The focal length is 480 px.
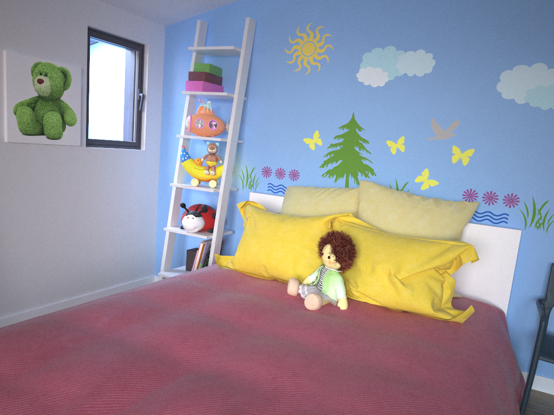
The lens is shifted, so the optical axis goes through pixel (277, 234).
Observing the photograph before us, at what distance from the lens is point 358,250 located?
2.10 metres

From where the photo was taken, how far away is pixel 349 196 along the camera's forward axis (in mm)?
2537

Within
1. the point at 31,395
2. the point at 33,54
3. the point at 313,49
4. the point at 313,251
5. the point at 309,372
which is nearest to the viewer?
the point at 31,395

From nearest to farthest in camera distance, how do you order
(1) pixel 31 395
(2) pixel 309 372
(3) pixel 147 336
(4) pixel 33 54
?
(1) pixel 31 395
(2) pixel 309 372
(3) pixel 147 336
(4) pixel 33 54

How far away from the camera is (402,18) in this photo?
2546mm

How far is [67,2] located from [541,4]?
241 cm

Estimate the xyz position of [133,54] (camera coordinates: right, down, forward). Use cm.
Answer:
(-94, -118, 315)

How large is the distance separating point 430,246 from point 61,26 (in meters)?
2.24

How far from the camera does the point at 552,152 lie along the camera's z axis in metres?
2.30

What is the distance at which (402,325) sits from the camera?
6.10 ft

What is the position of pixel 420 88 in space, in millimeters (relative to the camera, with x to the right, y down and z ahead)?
(761, -774, 2546)

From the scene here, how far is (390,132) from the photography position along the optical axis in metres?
2.65

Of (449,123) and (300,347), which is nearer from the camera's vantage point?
(300,347)

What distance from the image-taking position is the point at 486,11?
2.36m

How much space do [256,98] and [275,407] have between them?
2.23 meters

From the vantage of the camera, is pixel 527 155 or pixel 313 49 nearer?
pixel 527 155

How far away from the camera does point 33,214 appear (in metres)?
2.63

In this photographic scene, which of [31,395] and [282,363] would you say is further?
[282,363]

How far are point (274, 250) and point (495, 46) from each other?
1484 mm

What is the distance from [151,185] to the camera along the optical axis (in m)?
3.40

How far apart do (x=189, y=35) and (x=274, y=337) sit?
236 cm

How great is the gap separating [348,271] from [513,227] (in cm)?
94

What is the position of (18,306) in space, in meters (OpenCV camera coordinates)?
(-1.42, 0.40, 2.64)
